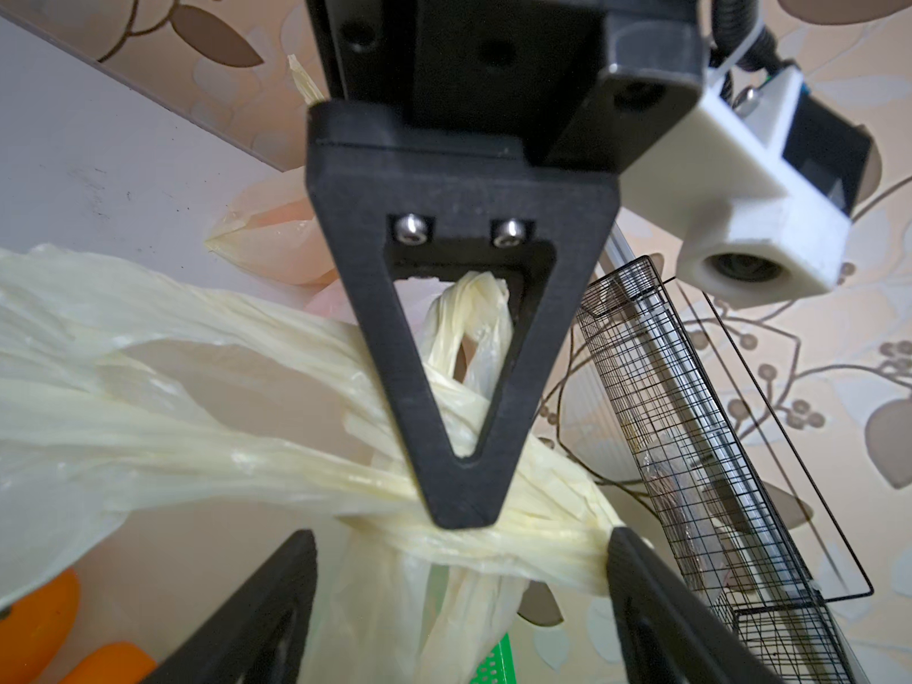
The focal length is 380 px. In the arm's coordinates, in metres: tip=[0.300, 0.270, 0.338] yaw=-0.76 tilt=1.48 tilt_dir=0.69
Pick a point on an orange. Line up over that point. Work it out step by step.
Orange: pixel (6, 651)
Where the gripper would land: (444, 560)
Offset right in the image ≈ -0.021 m
Offset up in the image ≈ 0.032 m, ignoring height (the point only appears below the landing spot because of the viewpoint)
Image right, in the arm's axes = (cos(yaw), sin(yaw)) = (cos(-0.76), sin(-0.76)) = (0.725, -0.689)
Image up, in the arm's axes = (-sin(yaw), cos(yaw)) = (0.689, 0.725)
Move = offset right × image right + offset up × image up = -0.021 × (0.725, -0.689) + 0.032 × (0.689, 0.725) = (0.007, 0.038) m
Target = tip + move = (0.300, 0.270) + (0.007, 0.038) = (0.307, 0.308) m
Distance to move = √(0.007² + 0.038²) = 0.039 m
Already lined up (within 0.02 m)? 0.039 ≥ 0.02, so no
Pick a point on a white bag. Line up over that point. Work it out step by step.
White bag: pixel (56, 433)
Where the gripper would land: (444, 560)
Offset right in the image ≈ -0.078 m
Offset up in the image ≈ 0.008 m
Image right, in the arm's axes = (cos(yaw), sin(yaw)) = (cos(-0.76), sin(-0.76)) = (0.725, -0.689)
Image up, in the arm's axes = (-sin(yaw), cos(yaw)) = (0.689, 0.725)
Move = offset right × image right + offset up × image up = -0.078 × (0.725, -0.689) + 0.008 × (0.689, 0.725) = (-0.051, 0.060) m
Target = tip + move = (0.300, 0.270) + (-0.051, 0.060) = (0.249, 0.330) m
Distance to move = √((-0.051)² + 0.060²) = 0.079 m
Already lined up (within 0.02 m)? 0.079 ≥ 0.02, so no
